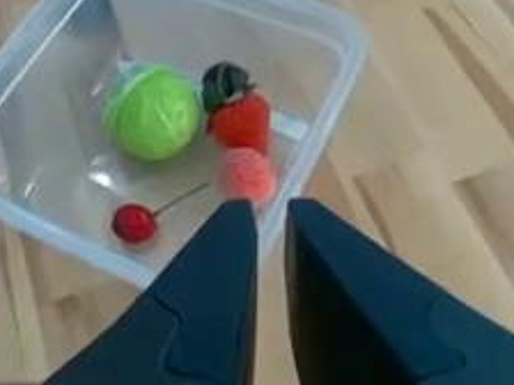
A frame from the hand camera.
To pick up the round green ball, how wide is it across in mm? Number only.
51

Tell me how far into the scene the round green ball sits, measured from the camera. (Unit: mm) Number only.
388

